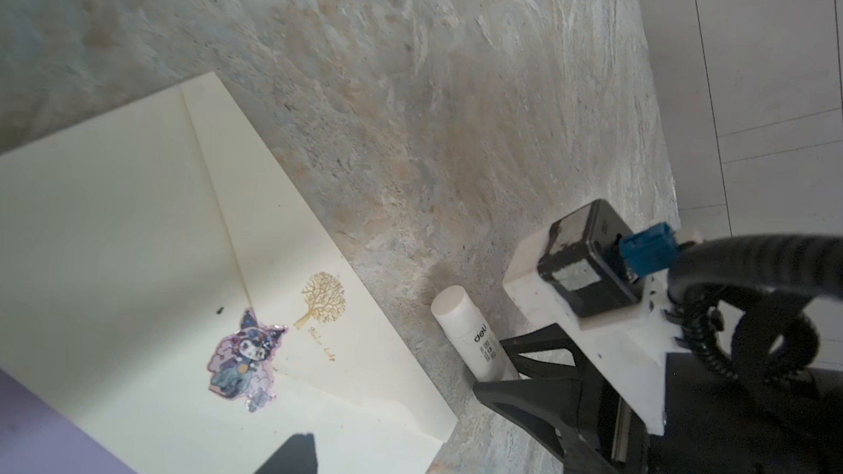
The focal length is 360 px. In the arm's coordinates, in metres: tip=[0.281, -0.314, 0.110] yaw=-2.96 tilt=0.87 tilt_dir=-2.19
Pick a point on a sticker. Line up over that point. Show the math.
Sticker: at (245, 365)
Going straight down, the gripper lands at: (299, 379)
Gap right in the image: about -0.023 m
Gap up in the image: about 0.009 m
Image right, in the arm's axes = (cos(yaw), sin(yaw)) = (cos(-2.96), sin(-2.96)) = (-0.984, -0.181)
Image up, in the arm's axes = (-sin(yaw), cos(yaw)) = (0.181, -0.984)
Move = gap right * image right + gap up * image up = -0.023 * (-0.984, -0.181) + 0.009 * (0.181, -0.984) = (0.024, -0.005) m
Target = tip + move = (0.281, -0.314) + (0.024, -0.005) = (0.305, -0.319) m
Length of the move = sqrt(0.024^2 + (-0.005)^2) = 0.025 m
Already lined up (within 0.02 m)? 0.025 >= 0.02, so no
